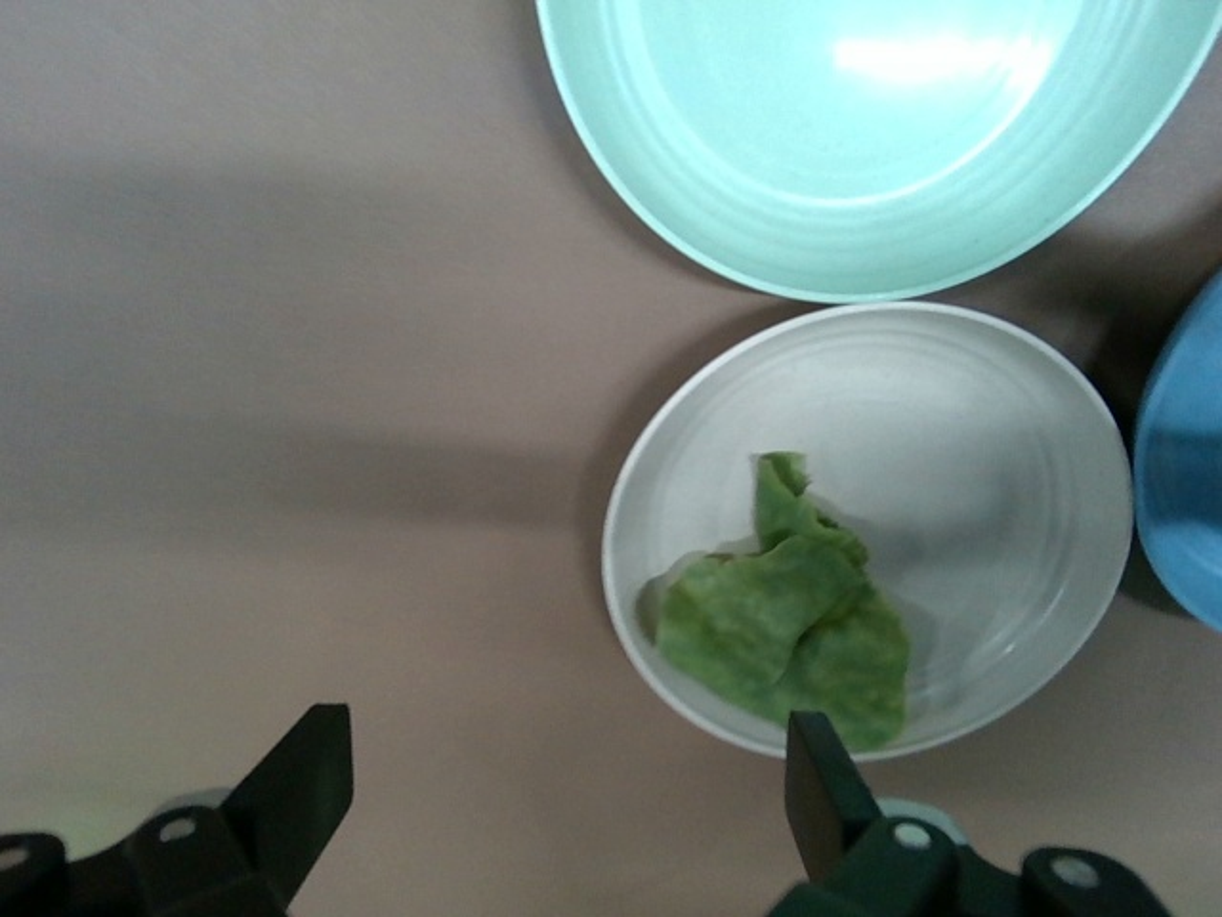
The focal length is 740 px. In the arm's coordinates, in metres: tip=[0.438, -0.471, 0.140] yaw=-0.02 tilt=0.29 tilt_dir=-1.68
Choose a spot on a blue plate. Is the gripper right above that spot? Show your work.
Blue plate: at (1177, 444)
Spot straight below the gripper: (599, 490)
Gap right in the picture ≈ 0.220 m
Gap up in the picture ≈ 0.019 m
Picture right, in the arm's axes = (cos(yaw), sin(yaw)) = (cos(-0.02), sin(-0.02)) = (1.000, -0.020)
Picture up, in the arm's axes = (-sin(yaw), cos(yaw)) = (0.020, 1.000)
Move = gap right × picture right + gap up × picture up = 0.220 × (1.000, -0.020) + 0.019 × (0.020, 1.000) = (0.220, 0.015) m
Goal = tip + move = (0.438, -0.471) + (0.220, 0.015) = (0.658, -0.456) m
Length of the move = √(0.220² + 0.015²) = 0.221 m
Lined up (within 0.02 m)? 0.221 ≥ 0.02, so no
